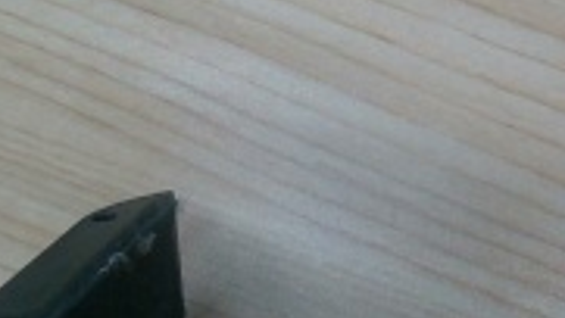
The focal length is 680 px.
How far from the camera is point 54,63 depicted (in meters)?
0.14

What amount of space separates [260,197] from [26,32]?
2.35 inches

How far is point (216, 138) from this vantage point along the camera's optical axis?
123 millimetres

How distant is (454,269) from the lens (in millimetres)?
106

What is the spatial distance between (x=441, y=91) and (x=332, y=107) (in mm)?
20

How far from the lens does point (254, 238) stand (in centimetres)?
11.3

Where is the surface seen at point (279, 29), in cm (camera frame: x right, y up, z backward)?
(0.0, 2.5, -13.4)

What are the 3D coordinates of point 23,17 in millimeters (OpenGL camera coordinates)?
(-49, 27, -142)

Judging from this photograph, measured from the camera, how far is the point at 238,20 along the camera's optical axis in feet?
0.45

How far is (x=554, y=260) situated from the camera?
0.10m

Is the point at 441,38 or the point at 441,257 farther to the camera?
the point at 441,38

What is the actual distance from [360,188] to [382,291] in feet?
0.06

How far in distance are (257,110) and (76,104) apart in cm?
3.3

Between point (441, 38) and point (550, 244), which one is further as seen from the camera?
point (441, 38)

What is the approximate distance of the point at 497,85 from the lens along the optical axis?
123 millimetres

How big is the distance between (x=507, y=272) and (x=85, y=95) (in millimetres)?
82

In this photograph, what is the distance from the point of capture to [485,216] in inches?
4.33

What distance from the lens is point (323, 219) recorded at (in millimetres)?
113

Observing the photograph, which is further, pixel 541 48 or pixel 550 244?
pixel 541 48

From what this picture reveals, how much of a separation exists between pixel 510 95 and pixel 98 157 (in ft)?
0.24

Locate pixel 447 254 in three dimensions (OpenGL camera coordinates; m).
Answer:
(0.027, -0.016, -0.107)
